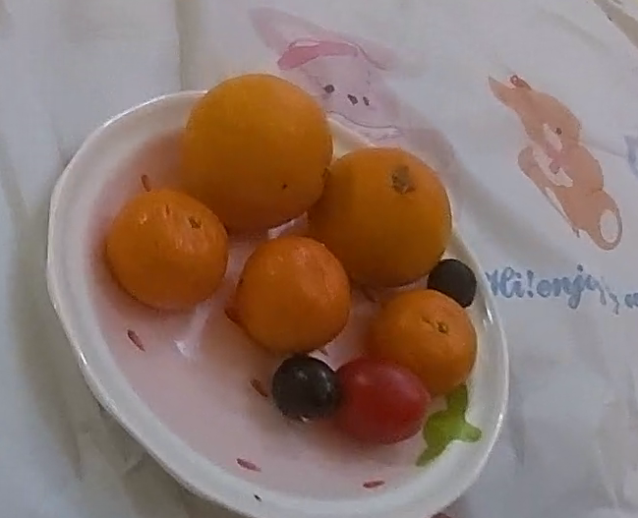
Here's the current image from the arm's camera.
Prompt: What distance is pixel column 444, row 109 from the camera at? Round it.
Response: 36 cm

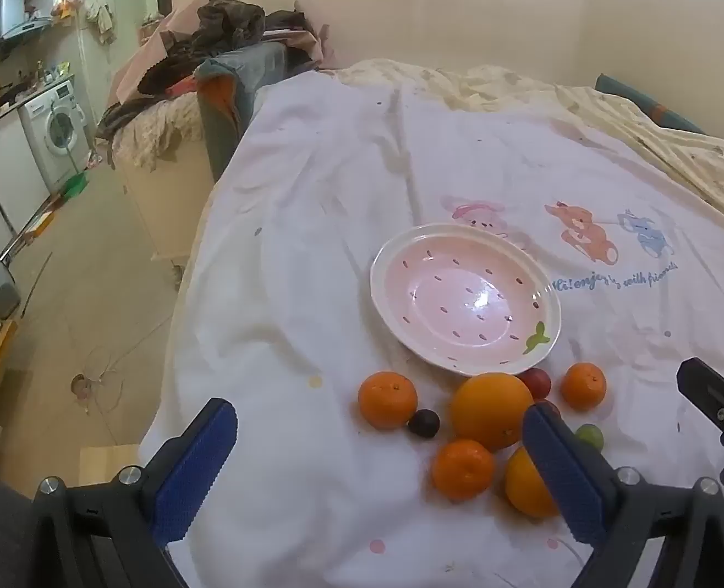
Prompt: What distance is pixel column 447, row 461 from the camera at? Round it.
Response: 20 cm

